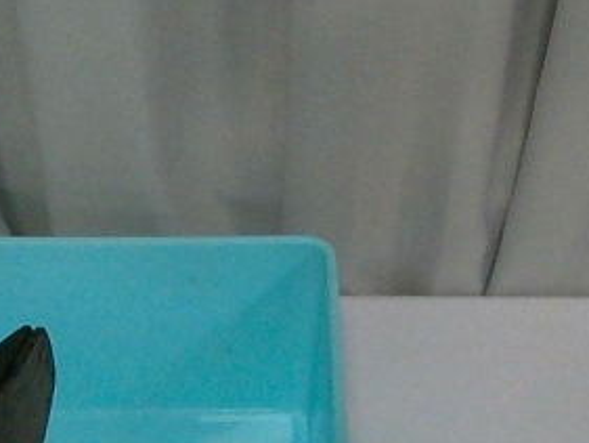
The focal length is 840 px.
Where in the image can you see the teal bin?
(51,257)

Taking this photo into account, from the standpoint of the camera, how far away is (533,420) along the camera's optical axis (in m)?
0.433

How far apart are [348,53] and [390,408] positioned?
18.2 centimetres

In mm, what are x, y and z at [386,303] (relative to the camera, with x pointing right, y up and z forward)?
(55, -48, 501)

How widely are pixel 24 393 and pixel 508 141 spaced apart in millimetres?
375

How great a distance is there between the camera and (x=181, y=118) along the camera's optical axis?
16.60 inches

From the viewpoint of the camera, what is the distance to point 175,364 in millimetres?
408

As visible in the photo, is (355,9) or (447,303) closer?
(355,9)

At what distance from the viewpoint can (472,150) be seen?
1.407 ft

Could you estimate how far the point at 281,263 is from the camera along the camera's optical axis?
1.225 ft

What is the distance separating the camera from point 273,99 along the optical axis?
1.398 feet

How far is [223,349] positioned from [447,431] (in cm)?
12.1

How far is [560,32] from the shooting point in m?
0.384

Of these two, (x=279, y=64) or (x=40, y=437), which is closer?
(x=40, y=437)

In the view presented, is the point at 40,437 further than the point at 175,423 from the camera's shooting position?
No

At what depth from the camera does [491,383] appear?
1.485 ft

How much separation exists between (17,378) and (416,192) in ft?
1.227

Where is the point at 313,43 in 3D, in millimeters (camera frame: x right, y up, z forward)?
(9, 84, 390)
